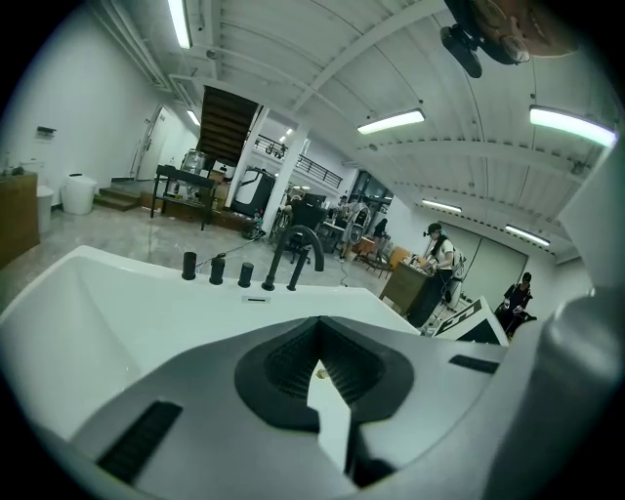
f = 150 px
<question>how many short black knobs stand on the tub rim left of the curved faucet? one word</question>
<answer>Three</answer>
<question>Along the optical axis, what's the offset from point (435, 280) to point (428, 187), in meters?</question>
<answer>roughly 1.68 m</answer>
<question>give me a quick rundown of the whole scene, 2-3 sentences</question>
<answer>The gripper is over a white bathtub with black fixtures on its rim. Behind it is a big workshop-like room with a white ceiling, bright strip lights and various equipment. A couple of people are on the right side, one of them wearing a dark cap at a counter.</answer>
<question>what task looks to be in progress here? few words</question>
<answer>Working at a white bathtub</answer>
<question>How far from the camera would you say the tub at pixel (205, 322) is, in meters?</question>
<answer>roughly 0.42 m</answer>
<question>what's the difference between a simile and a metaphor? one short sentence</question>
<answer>A simile compares using "like" or "as", while a metaphor says one thing is another.</answer>
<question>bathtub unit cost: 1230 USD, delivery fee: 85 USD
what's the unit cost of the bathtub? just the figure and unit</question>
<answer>1230 USD</answer>
